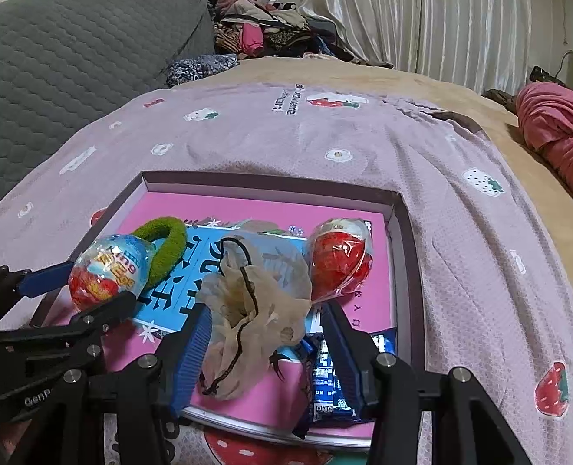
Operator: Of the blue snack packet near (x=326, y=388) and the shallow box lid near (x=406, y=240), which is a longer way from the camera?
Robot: The shallow box lid
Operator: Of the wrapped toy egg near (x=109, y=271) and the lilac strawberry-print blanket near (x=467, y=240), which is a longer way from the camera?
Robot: The lilac strawberry-print blanket
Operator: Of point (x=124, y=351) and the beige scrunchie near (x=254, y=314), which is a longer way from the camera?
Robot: Point (x=124, y=351)
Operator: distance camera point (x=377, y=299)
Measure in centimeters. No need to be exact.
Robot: Approximately 20 cm
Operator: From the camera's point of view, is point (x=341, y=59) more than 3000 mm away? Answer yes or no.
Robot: No
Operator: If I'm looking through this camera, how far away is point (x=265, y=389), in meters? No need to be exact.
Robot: Approximately 0.15 m
